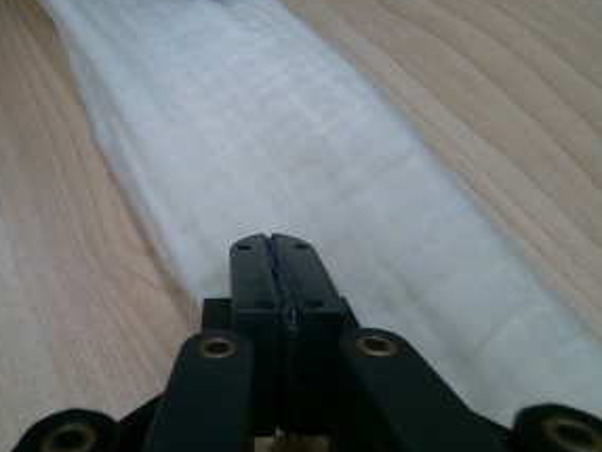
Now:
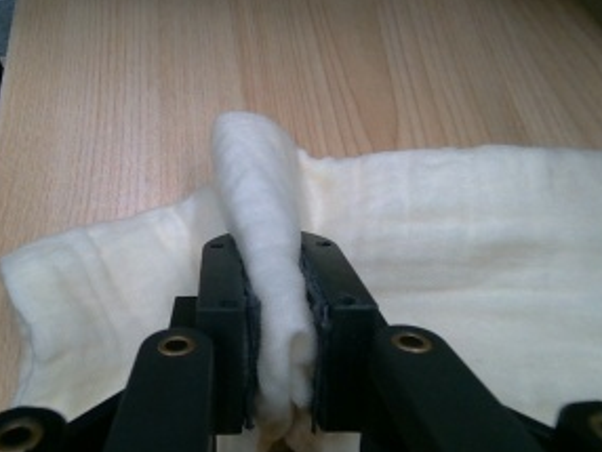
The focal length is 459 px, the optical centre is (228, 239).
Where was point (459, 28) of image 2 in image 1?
out of view
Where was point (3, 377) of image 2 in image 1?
out of view
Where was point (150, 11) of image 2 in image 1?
out of view
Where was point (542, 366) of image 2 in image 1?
[160, 100]
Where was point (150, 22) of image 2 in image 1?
out of view
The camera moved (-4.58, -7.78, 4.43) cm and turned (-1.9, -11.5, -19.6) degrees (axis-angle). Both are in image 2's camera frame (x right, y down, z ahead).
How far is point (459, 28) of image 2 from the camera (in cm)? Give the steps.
Same point in image 1: out of view, so can't triangulate
Depth by eye ~ 14.8 cm
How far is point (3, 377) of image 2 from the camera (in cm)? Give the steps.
Same point in image 1: out of view, so can't triangulate
Depth by eye ~ 11.1 cm
